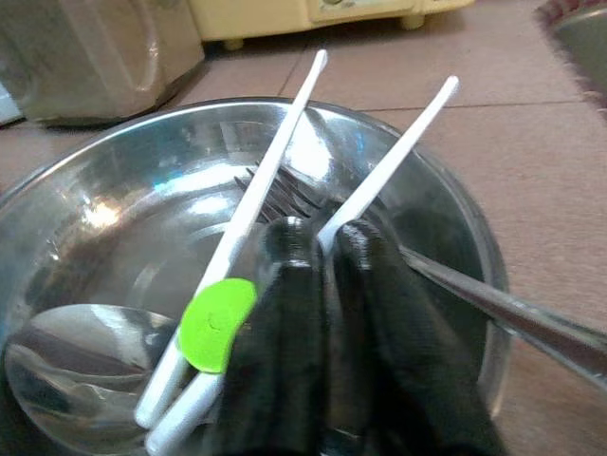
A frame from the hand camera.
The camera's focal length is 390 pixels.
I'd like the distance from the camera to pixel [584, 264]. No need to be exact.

It's about 13 centimetres away.

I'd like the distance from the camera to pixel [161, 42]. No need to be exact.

It's about 25 centimetres away.

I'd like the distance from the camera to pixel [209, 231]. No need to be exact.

It's about 17 centimetres away.

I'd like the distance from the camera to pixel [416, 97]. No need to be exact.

It's about 23 centimetres away.

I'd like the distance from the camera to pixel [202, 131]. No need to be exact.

It's about 18 centimetres away.

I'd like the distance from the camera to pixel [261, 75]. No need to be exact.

It's about 28 centimetres away.

